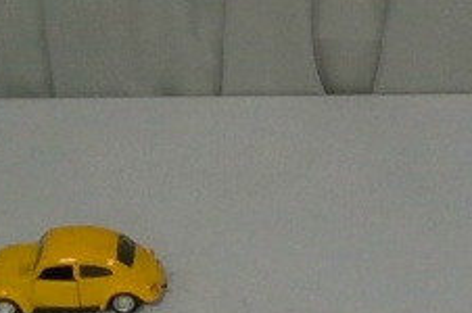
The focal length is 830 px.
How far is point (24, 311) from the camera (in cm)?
44.5
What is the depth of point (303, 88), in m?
0.640
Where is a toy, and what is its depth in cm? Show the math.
Pixel: (76, 268)
Endpoints: (71, 226), (74, 309)
Apparent span = √((74 − 71)² + (309 − 226)²) = 83 px
True span ≈ 4.4 cm
Depth = focal length × true span ÷ apparent span = 830 × 4.4 ÷ 83 = 44.0 cm
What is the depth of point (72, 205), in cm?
56.1
